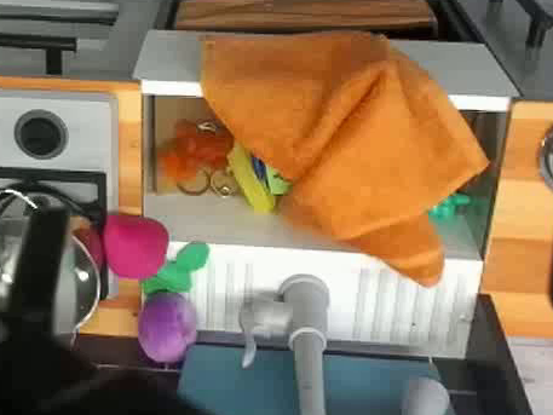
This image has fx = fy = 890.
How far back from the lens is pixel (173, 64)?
844 millimetres
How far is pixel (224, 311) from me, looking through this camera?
899 millimetres
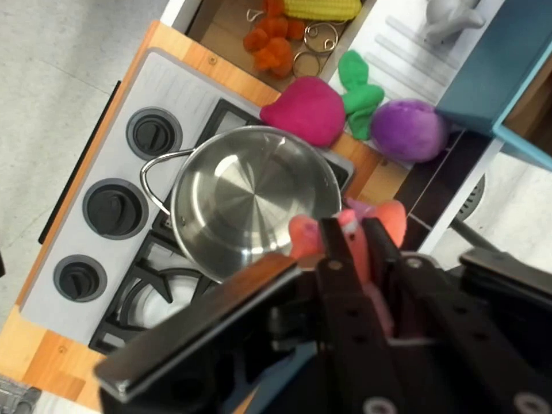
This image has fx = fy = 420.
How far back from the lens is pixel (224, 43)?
426 millimetres
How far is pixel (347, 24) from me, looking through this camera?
441 millimetres
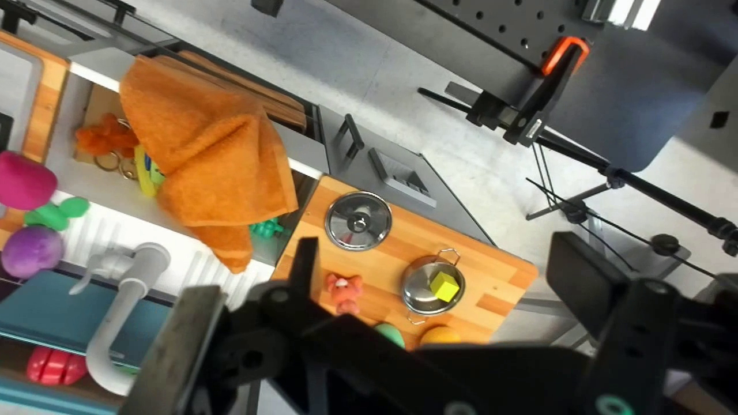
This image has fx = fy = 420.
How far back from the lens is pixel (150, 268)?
560 millimetres
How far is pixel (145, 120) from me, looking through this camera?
488 millimetres
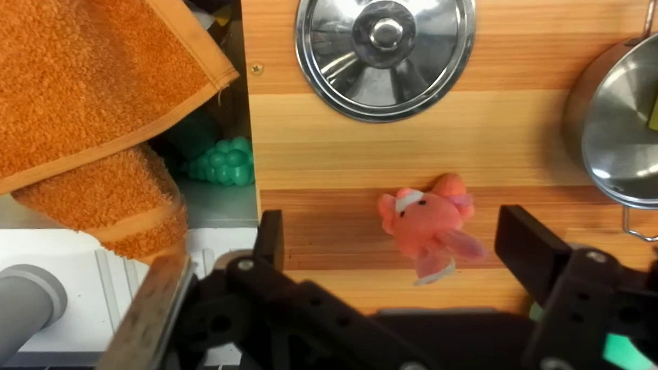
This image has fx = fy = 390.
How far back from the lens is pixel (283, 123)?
248 millimetres
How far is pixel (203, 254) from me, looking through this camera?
279 millimetres
